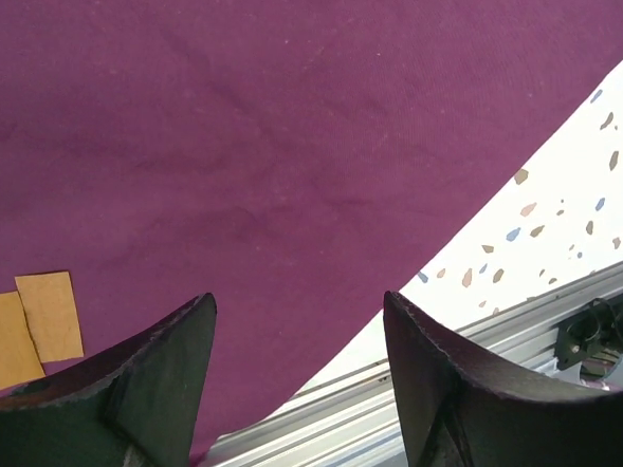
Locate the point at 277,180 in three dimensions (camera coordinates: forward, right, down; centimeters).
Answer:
(26.1, -2.1, -3.4)

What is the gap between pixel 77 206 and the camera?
222mm

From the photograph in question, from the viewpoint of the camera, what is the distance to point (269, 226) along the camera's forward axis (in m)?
0.270

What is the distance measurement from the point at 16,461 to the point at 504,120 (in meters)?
0.347

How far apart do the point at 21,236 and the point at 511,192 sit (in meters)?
0.356

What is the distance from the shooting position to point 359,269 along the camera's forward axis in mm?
313

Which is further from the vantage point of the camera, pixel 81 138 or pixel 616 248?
pixel 616 248

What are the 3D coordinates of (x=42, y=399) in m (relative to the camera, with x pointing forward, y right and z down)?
(0.064, -0.041, 0.025)

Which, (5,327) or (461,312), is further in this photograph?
(461,312)

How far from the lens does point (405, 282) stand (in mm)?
338

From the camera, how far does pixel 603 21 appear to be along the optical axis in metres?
0.321

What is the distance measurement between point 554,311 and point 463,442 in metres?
0.454

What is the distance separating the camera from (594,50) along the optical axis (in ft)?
1.080

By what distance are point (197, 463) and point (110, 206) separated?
21.8 cm

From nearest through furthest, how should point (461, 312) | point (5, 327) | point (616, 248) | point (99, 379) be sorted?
point (99, 379), point (5, 327), point (461, 312), point (616, 248)

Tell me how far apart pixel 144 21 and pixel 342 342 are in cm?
25.6

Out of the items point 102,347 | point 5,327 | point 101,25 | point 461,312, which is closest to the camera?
point 101,25

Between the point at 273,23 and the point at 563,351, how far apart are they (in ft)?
1.550

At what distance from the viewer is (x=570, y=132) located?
357 mm

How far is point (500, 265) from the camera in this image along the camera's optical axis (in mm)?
385

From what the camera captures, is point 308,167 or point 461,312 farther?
point 461,312

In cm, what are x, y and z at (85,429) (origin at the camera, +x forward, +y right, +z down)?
(6.5, -3.5, 3.1)

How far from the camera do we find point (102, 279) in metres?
0.241
